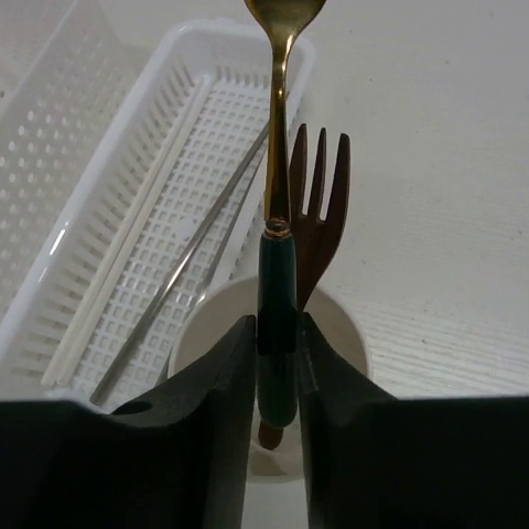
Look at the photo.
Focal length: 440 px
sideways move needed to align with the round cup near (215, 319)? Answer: Probably 26mm to the left.
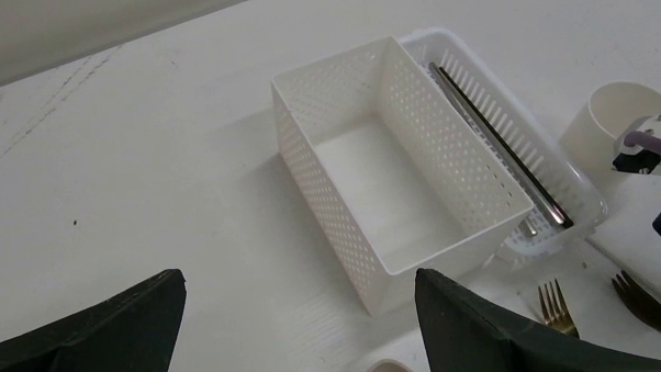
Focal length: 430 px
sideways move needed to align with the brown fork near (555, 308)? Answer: Probably 213mm to the right.
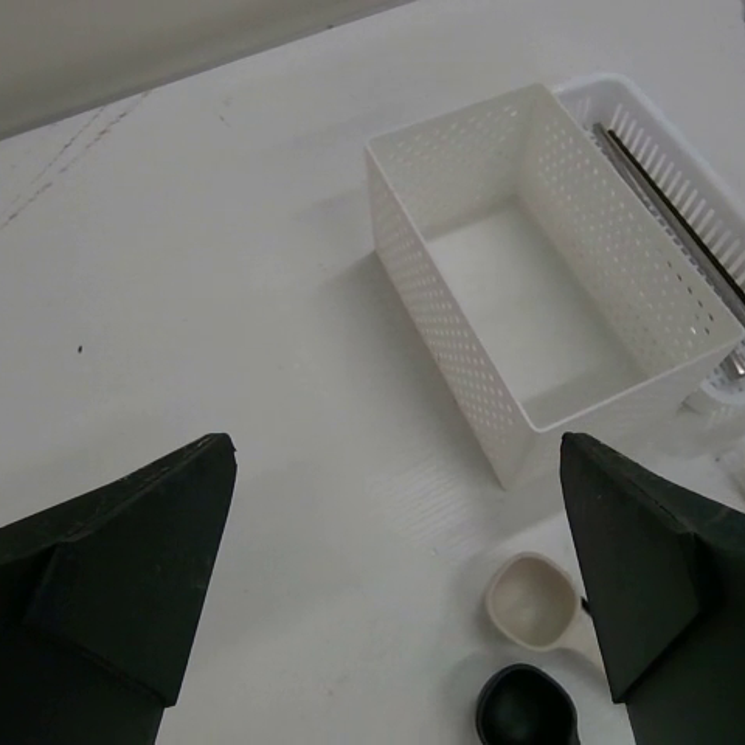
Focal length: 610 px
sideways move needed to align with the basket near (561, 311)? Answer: Probably 104mm to the right.
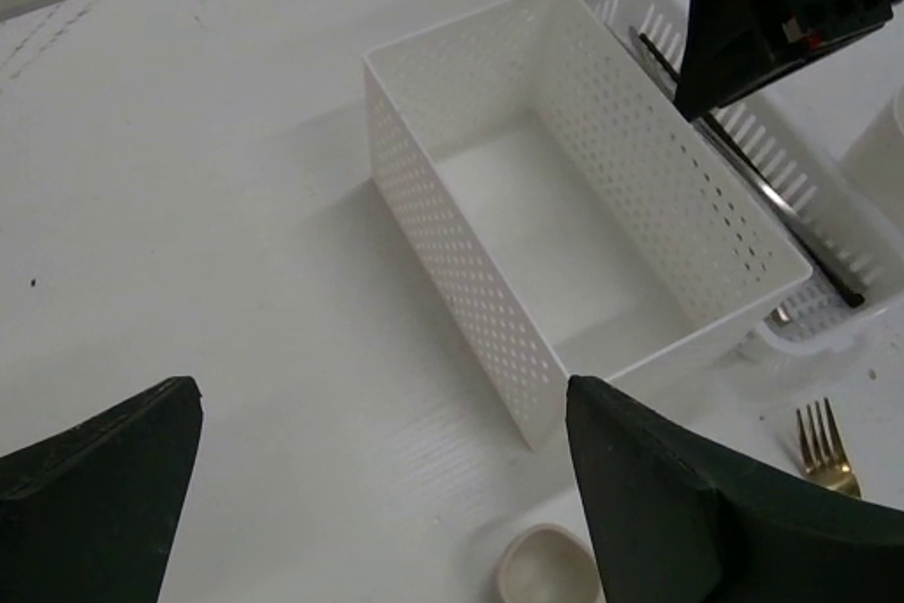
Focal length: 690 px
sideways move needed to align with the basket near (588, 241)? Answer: Probably 114mm to the right.
